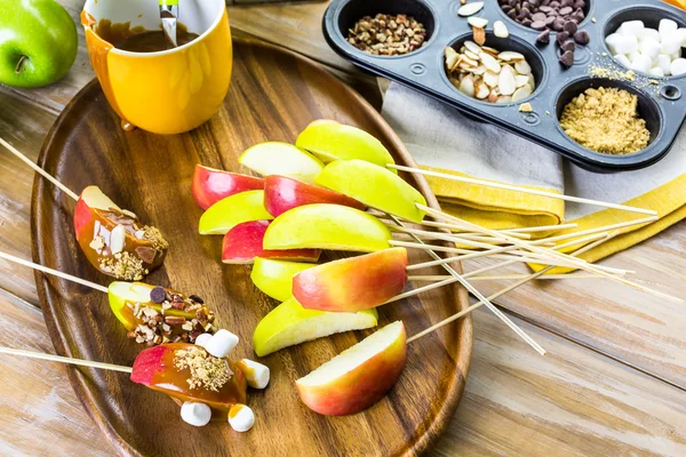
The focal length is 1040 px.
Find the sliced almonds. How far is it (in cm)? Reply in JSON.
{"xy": [489, 73], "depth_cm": 71.9}
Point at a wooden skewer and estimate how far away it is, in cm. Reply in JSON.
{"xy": [521, 189], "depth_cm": 60.1}
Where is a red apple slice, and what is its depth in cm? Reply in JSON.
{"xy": [352, 281], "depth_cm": 55.7}
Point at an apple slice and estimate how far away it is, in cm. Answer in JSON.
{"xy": [327, 230], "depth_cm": 56.6}
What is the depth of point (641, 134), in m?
0.694
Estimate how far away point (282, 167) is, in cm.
63.2
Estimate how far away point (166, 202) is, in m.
0.650
